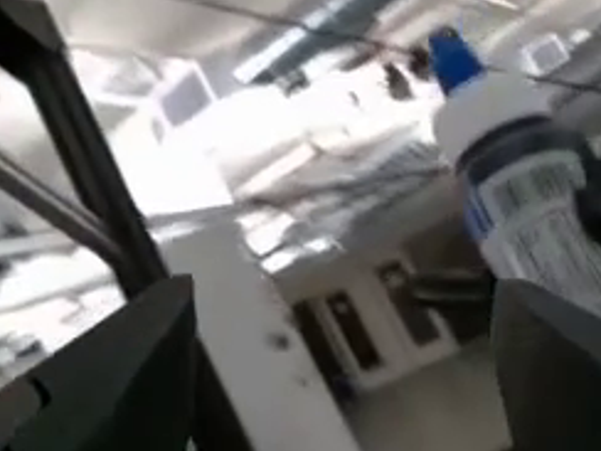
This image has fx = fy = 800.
From the camera's point of view, is point (296, 146) or the bottle at (530, 208) farther away?
Options: the bottle at (530, 208) | point (296, 146)
Answer: point (296, 146)
Distance from point (296, 146) to the bottle at (530, 208)?
Options: 5.14 meters | 11.08 meters
Answer: 5.14 meters
Estimate how far point (217, 33) lies from point (375, 129) in the physical scene.
Options: 1.51 meters | 3.98 meters | 2.46 meters | 0.93 meters
Answer: 1.51 meters
Point (217, 33) or point (392, 353), farther from camera?
Options: point (392, 353) | point (217, 33)
Answer: point (392, 353)
Which one is deeper in the image, point (116, 23) or point (225, 178)?
Options: point (225, 178) | point (116, 23)
Answer: point (225, 178)
Point (392, 353) from point (225, 178), distance?
Options: 0.75 meters | 0.53 meters | 1.07 meters | 1.53 meters
Answer: 1.53 meters
